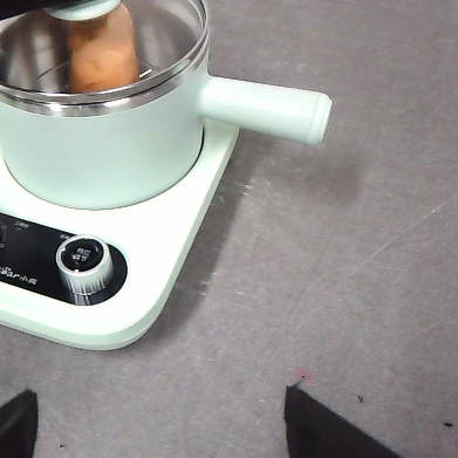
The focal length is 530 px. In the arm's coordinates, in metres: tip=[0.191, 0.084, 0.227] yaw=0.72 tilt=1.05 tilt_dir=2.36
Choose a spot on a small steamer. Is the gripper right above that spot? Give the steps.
Small steamer: pixel (109, 134)
Where the gripper would land: below the picture
Error right in the picture ≈ -0.040 m
Error up in the picture ≈ 0.211 m
Picture right, in the arm's axes = (cos(yaw), sin(yaw)) = (cos(0.72), sin(0.72)) = (0.752, 0.659)
Picture up, in the arm's axes = (-sin(yaw), cos(yaw)) = (-0.659, 0.752)
Move = error right × picture right + error up × picture up = -0.040 × (0.752, 0.659) + 0.211 × (-0.659, 0.752) = (-0.169, 0.132) m
New position = tip + move = (0.191, 0.084) + (-0.169, 0.132) = (0.022, 0.216) m
Length of the move = √((-0.169)² + 0.132²) = 0.214 m
Lined up (within 0.02 m)? 0.214 ≥ 0.02, so no
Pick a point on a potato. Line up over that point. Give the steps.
Potato: pixel (101, 53)
Where the gripper would land: below the picture
Error right in the picture ≈ -0.046 m
Error up in the picture ≈ 0.266 m
Picture right, in the arm's axes = (cos(yaw), sin(yaw)) = (cos(0.72), sin(0.72)) = (0.752, 0.659)
Picture up, in the arm's axes = (-sin(yaw), cos(yaw)) = (-0.659, 0.752)
Move = error right × picture right + error up × picture up = -0.046 × (0.752, 0.659) + 0.266 × (-0.659, 0.752) = (-0.210, 0.170) m
New position = tip + move = (0.191, 0.084) + (-0.210, 0.170) = (-0.019, 0.254) m
Length of the move = √((-0.210)² + 0.170²) = 0.270 m
Lined up to begin with (within 0.02 m)? 0.270 ≥ 0.02, so no
